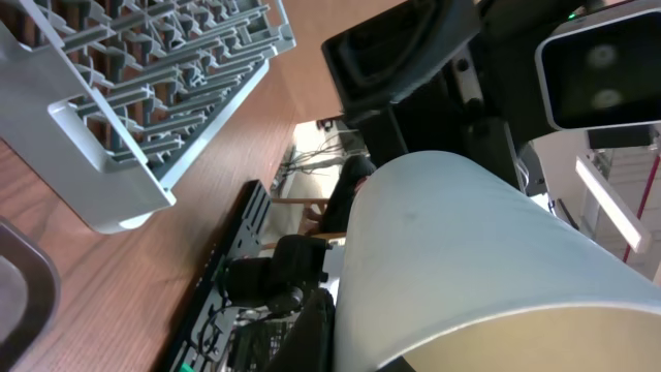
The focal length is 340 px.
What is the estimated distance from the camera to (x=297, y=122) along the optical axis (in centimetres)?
89.8

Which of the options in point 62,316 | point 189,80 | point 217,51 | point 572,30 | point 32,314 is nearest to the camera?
point 572,30

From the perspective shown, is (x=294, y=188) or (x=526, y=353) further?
(x=294, y=188)

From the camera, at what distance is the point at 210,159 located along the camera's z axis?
0.52 meters

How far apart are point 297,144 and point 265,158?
2.00 meters

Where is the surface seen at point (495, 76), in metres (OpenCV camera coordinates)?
(0.083, -0.056, 0.171)

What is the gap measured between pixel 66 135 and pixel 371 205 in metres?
0.27

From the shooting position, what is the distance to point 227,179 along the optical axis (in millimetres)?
556

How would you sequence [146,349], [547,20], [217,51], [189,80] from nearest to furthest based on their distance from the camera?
[547,20] < [146,349] < [189,80] < [217,51]

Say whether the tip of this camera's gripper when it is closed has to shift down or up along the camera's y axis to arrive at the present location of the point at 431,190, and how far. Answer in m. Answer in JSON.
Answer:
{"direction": "up", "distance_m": 0.033}

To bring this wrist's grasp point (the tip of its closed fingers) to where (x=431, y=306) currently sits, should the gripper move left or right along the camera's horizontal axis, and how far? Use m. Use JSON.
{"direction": "right", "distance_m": 0.018}

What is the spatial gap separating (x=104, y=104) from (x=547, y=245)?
0.28 m

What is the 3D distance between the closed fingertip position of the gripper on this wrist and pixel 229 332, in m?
0.43

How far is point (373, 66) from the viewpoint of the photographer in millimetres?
133

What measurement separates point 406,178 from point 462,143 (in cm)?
7.4

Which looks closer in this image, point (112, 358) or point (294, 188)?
point (112, 358)

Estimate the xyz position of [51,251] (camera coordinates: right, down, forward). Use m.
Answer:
(-0.242, 0.056, 0.285)

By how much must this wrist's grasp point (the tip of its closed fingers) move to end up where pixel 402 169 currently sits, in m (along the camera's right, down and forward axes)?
(0.026, -0.040, 0.024)

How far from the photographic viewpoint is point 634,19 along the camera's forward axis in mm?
119

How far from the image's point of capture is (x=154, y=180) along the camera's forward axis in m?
0.28

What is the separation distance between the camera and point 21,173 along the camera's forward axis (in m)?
0.27

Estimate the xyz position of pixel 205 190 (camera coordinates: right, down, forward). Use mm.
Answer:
(-189, 6, 496)

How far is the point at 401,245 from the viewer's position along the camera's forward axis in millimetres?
78

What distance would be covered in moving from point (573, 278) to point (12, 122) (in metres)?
0.35

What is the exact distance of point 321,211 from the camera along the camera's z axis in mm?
2292

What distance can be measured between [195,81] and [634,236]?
9.987ft

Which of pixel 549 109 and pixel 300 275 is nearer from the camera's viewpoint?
pixel 549 109
